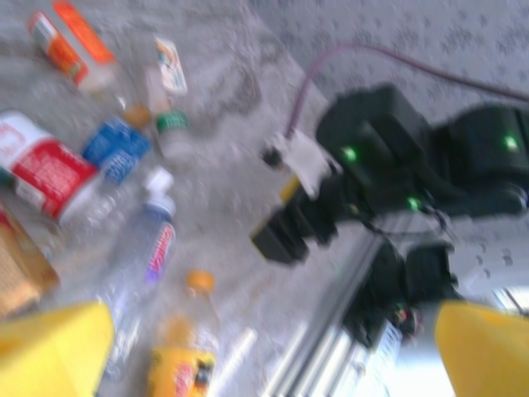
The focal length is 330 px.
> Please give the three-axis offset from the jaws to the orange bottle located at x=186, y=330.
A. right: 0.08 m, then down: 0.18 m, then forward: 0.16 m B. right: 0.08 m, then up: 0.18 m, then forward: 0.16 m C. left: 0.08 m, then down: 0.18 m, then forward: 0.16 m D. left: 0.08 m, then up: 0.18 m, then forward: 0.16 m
C.
